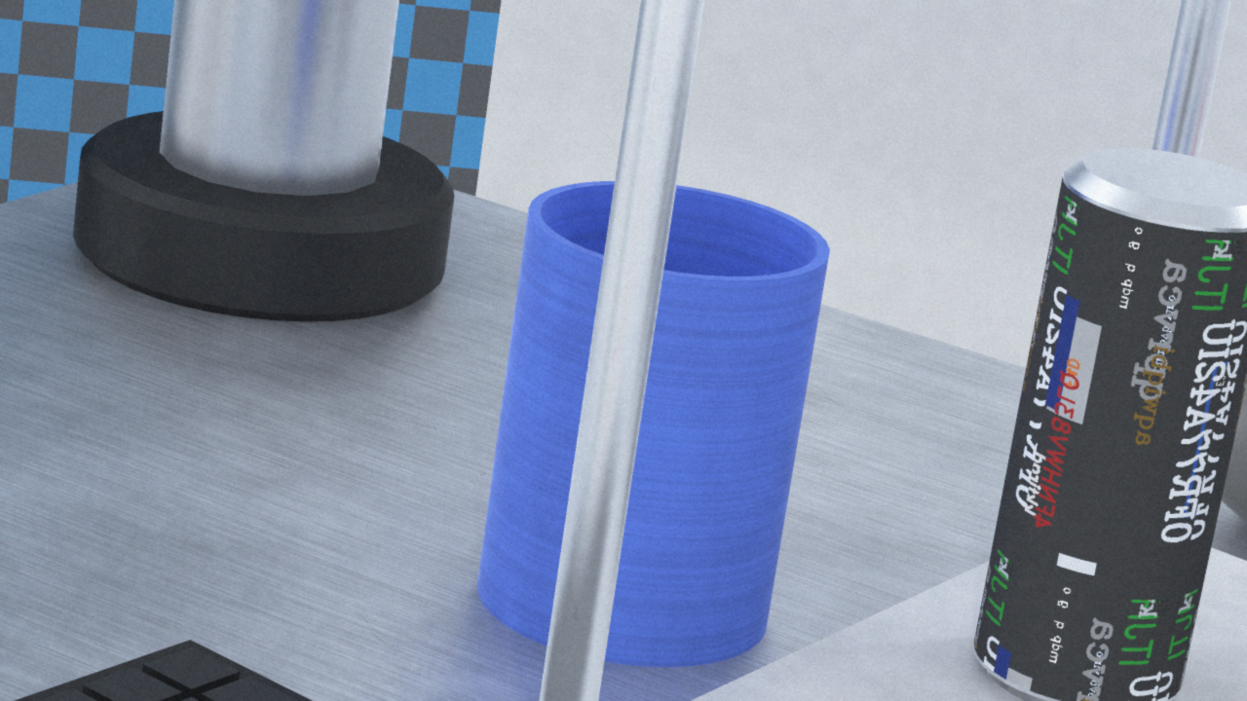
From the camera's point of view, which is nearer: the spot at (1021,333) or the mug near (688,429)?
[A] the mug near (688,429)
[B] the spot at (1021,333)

[A] the mug near (688,429)

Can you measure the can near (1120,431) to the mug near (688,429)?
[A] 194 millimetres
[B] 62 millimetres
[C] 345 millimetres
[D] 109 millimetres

[D] 109 millimetres

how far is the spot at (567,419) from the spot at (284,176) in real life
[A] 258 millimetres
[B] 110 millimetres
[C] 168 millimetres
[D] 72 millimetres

[A] 258 millimetres

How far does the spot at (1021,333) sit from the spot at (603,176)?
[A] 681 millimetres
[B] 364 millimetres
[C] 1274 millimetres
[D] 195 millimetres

[D] 195 millimetres

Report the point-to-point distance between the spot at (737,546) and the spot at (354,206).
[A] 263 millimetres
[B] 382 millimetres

[A] 263 millimetres

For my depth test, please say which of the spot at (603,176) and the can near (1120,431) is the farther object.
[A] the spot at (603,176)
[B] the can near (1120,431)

[A] the spot at (603,176)

